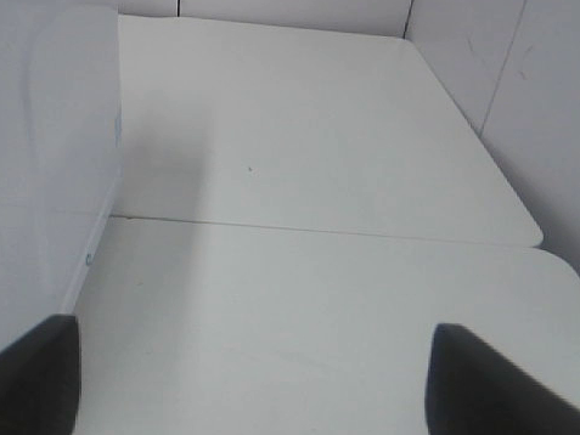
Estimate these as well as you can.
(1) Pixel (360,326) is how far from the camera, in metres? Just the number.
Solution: 0.426
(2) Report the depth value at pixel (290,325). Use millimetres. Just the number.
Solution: 418
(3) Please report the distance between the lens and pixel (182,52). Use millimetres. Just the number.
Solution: 823
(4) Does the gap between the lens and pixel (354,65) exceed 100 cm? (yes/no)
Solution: No.
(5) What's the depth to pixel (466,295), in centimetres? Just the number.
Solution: 47.1
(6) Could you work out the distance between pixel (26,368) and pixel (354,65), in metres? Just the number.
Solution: 0.818
